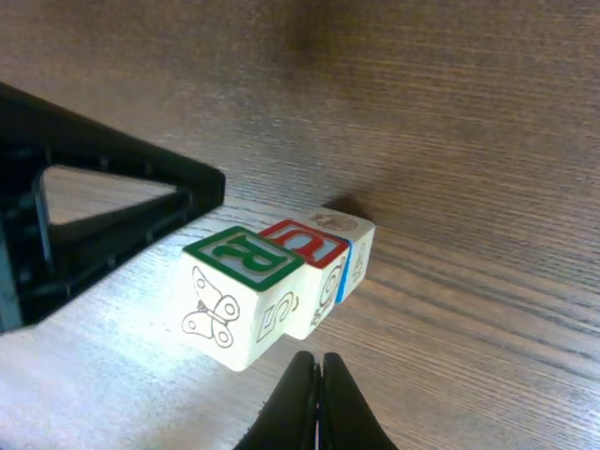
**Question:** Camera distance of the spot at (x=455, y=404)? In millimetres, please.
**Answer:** Approx. 191mm.

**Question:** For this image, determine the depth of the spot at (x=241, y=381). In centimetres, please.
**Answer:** Approx. 25.4cm.

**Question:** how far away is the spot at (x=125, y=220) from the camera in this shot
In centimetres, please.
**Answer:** Approx. 15.2cm.

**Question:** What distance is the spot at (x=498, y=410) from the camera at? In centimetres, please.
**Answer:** Approx. 18.2cm.

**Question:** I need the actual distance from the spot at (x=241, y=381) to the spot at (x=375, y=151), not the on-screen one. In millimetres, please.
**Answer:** Approx. 166mm.

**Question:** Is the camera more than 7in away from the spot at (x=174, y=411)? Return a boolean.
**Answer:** True

